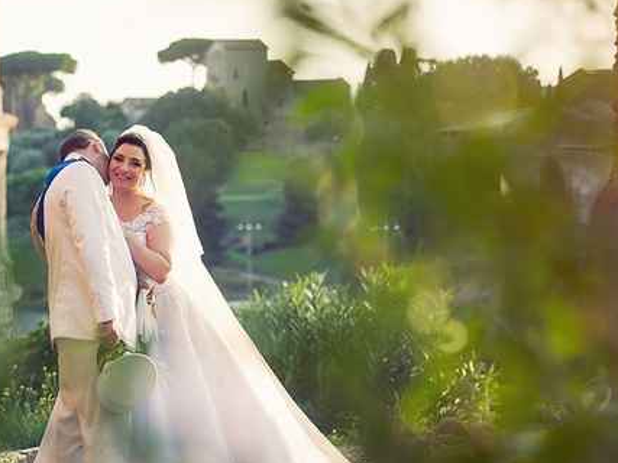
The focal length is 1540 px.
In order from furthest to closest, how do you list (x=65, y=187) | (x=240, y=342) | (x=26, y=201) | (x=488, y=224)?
(x=26, y=201) > (x=240, y=342) > (x=65, y=187) > (x=488, y=224)

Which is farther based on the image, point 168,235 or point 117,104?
point 117,104

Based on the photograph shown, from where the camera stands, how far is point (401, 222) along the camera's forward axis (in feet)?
3.52

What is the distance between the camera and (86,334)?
4789 mm

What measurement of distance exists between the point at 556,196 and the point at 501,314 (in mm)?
106

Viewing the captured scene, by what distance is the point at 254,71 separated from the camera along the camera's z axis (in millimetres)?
1057

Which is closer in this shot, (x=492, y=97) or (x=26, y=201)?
(x=492, y=97)

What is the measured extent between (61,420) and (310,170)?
417 centimetres

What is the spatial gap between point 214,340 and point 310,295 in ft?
16.5

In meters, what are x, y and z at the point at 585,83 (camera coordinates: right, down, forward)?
(0.20, -0.11, 1.16)

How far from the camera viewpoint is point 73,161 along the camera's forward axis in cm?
475

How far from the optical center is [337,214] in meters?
1.08

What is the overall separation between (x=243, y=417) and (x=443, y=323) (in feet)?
12.9

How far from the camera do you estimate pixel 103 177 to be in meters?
5.27

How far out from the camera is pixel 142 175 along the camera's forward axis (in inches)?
209

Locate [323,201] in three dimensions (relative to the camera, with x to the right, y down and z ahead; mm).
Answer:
(10, -21, 1087)

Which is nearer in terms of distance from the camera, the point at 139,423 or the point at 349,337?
the point at 349,337

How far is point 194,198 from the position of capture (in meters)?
4.94

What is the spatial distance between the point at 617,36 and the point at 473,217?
23 cm

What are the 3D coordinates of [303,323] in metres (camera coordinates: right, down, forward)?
(-0.04, 0.60, 10.05)

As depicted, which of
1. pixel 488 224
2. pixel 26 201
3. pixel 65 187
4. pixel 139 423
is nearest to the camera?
pixel 488 224

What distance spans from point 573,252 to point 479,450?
0.16 meters

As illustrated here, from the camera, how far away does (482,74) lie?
43.0 inches
